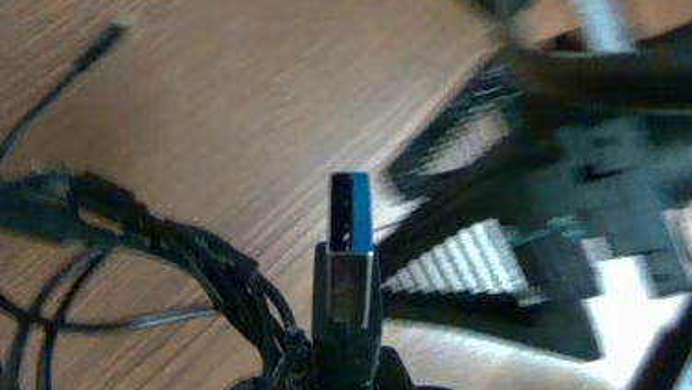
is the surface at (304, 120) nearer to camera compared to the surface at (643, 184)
No
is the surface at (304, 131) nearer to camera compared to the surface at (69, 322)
No
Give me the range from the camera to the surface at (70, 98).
I'd estimate 33.1 centimeters.
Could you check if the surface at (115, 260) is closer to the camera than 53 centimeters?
Yes
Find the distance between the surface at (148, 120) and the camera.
About 34.9 centimeters.
